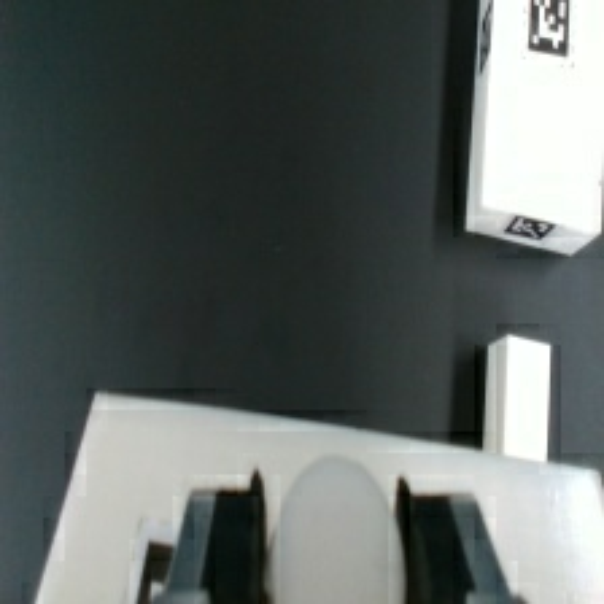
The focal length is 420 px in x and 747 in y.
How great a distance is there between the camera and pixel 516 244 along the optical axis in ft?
0.797

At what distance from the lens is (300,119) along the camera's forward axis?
261 millimetres

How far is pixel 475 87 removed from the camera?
24.9cm

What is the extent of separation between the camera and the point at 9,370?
0.261 meters

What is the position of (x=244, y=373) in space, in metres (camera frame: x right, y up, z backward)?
(-0.036, -0.025, -0.249)

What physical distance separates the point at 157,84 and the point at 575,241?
247 millimetres

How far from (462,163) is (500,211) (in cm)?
3.8

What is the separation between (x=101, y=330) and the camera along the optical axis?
10.18 inches

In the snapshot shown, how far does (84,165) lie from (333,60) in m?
0.160

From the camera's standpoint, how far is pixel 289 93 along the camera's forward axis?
0.263 metres

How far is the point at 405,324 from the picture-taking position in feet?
0.801

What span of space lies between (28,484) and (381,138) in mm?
240

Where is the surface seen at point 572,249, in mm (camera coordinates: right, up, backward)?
(145, 15, -232)

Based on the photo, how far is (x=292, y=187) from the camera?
0.845ft

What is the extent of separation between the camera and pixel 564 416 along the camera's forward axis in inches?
9.14

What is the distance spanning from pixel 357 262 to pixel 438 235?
4.7cm

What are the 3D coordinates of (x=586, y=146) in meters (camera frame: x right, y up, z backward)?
(0.142, 0.043, -0.216)

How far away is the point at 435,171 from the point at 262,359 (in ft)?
0.391
